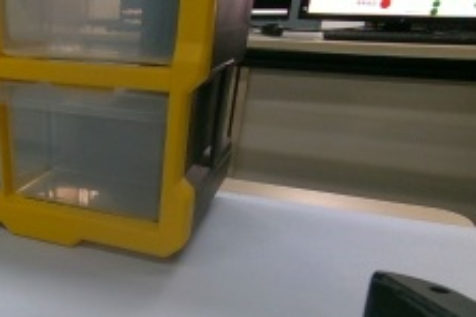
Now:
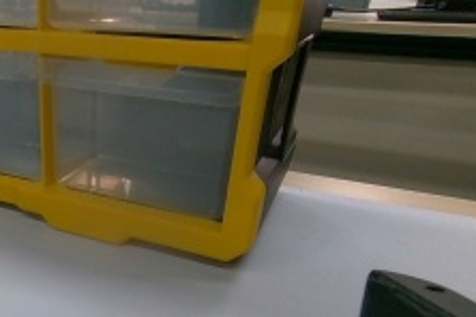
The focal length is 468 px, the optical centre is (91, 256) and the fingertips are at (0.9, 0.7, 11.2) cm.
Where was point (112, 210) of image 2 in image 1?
[65, 216]
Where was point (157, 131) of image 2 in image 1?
[101, 145]
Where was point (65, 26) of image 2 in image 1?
[16, 54]
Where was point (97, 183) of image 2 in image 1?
[53, 192]
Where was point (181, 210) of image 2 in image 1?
[124, 214]
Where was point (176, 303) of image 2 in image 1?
[121, 294]
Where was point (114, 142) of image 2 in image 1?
[67, 155]
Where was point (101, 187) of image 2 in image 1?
[57, 196]
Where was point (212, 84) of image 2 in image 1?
[143, 103]
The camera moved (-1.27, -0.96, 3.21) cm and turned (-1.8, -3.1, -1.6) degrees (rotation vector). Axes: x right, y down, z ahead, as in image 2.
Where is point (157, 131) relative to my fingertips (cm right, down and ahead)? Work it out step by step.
Same point in image 1: (101, 145)
Lens distortion: small
Corrected for the turn = (101, 145) rotated by (1.8, 3.1, 1.6) degrees = (130, 130)
Shift in x = 130 - 157 = -27 px
Pixels from centre = 130 - 91 = 39 px
Depth = (focal length × move right - pixels from centre × move ahead) / shift = (468 × (-1.27) - 39 × 3.21) / (-27) = (-594.36 - 125.19) / (-27) = -719.55 / (-27) = 26.6 cm
Right of the camera = (x - centre x) × depth / focal length = (157 - 91) × 26.6 / 468 = 3.8 cm
Down from the camera = (y - centre y) × depth / focal length = (131 - 256) × 26.6 / 468 = -7.1 cm
From the fingertips = (right, down, depth) - fingertips = (3.8, -7.1, 26.6) - (0.9, 0.7, 11.2) = (2.9, -7.8, 15.4) cm
Would closing now pinch that exact spot? no
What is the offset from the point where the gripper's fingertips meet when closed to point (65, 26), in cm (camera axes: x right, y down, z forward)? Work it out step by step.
Same point in image 1: (16, 54)
Lens distortion: small
Corrected for the turn = (16, 54) rotated by (1.8, 3.1, 1.6) degrees = (47, 36)
Shift in x = 47 - 65 = -18 px
Pixels from centre = 47 - 91 = -44 px
Depth = (focal length × move right - pixels from centre × move ahead) / shift = (468 × (-1.27) - (-44) × 3.21) / (-18) = (-594.36 - (-141.24)) / (-18) = -453.12 / (-18) = 25.2 cm
Right of the camera = (x - centre x) × depth / focal length = (65 - 91) × 25.2 / 468 = -1.4 cm
Down from the camera = (y - centre y) × depth / focal length = (26 - 256) × 25.2 / 468 = -12.4 cm
From the fingertips = (right, down, depth) - fingertips = (-1.4, -12.4, 25.2) - (0.9, 0.7, 11.2) = (-2.3, -13.1, 14.0) cm
Would closing now pinch that exact spot? no
